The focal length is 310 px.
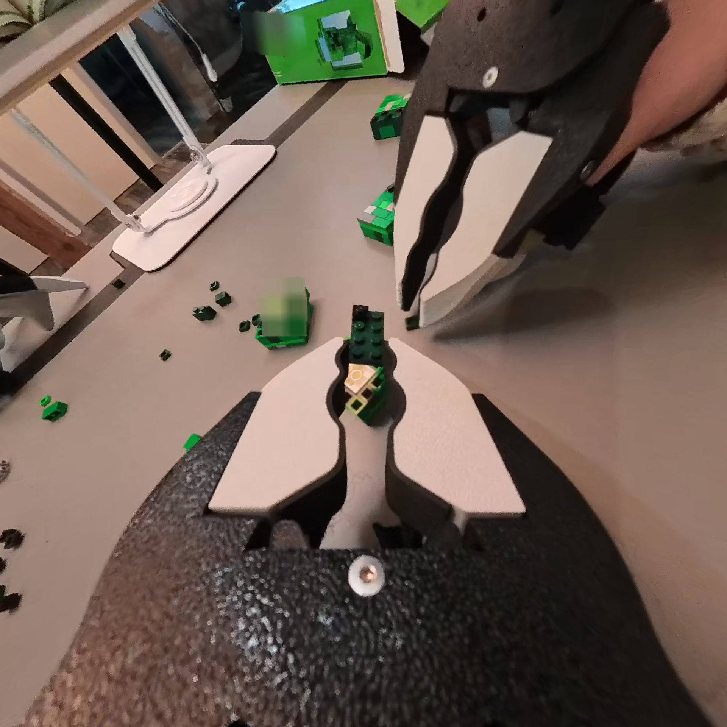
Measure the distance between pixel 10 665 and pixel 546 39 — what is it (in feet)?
1.25

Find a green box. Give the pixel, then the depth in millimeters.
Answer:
[334,39], 391 millimeters

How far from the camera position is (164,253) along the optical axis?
0.35 metres

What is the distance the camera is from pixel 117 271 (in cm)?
38.2

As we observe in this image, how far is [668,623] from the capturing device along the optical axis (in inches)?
3.83

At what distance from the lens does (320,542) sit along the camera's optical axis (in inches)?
5.72

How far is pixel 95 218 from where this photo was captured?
2.87 m

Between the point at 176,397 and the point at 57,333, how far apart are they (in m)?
0.25

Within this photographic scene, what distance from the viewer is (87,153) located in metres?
2.67

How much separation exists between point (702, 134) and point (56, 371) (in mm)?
507

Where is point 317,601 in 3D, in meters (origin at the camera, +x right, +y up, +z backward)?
(-0.007, -0.036, -0.047)

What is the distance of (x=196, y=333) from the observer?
10.32 inches

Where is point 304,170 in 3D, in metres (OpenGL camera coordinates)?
(-0.065, 0.215, -0.341)

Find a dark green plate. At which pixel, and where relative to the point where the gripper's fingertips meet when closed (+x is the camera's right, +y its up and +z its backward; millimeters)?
(367, 334), offset (2, 5, -1)

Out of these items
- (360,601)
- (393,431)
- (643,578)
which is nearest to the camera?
(360,601)

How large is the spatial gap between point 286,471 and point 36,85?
0.42 metres

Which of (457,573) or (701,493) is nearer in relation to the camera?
(457,573)

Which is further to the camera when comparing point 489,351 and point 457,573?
point 489,351

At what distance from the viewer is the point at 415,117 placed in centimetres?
14.7
